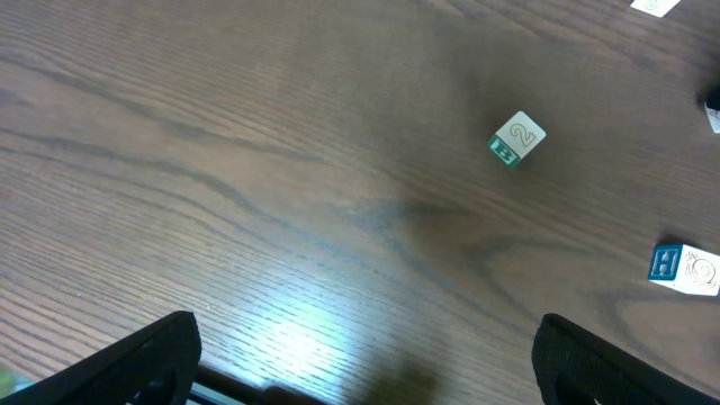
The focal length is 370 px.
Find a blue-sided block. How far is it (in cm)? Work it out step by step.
Pixel: (666, 254)
Endpoints: (661, 280), (668, 245)
Size in pixels = √((668 - 661)² + (280 - 245)²) = 36 px
True size ≈ 2.9 cm
Distance = focal length · true size / size in pixels = 370 · 2.9 / 36 = 29.8 cm
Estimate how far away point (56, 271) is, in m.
0.33
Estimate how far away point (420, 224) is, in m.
0.32
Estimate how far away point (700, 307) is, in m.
0.29
